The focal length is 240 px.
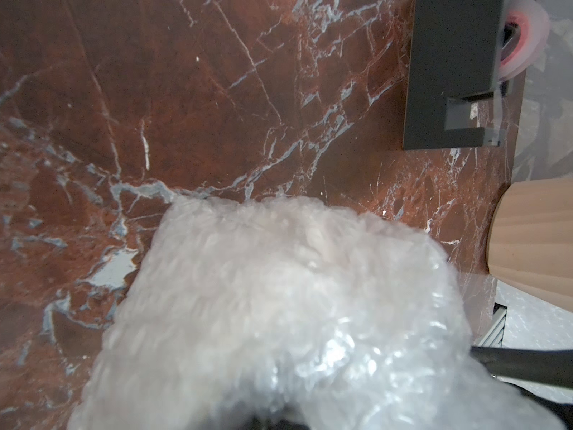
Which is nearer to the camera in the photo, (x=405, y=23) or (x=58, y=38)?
(x=58, y=38)

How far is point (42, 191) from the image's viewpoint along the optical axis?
0.08 m

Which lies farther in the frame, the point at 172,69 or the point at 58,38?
the point at 172,69

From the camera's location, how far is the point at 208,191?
0.12m

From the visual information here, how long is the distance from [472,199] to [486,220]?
2.95 inches

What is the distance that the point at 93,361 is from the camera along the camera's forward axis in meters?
0.10

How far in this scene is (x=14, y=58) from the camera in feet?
0.24

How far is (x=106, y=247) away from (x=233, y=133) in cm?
8.0

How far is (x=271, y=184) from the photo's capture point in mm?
149

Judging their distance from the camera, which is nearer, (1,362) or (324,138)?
(1,362)

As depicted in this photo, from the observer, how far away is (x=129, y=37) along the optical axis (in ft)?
0.31

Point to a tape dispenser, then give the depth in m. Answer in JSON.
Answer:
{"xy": [453, 74], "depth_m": 0.194}

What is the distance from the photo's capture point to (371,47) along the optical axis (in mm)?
184

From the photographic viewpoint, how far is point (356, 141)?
0.19 m

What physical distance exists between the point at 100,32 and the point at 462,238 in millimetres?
421

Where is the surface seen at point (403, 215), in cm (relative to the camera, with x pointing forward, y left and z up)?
(25.1, -11.4, -0.1)

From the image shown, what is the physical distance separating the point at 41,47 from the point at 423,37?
9.73 inches

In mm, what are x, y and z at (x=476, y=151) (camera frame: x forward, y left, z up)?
(335, -242, 76)
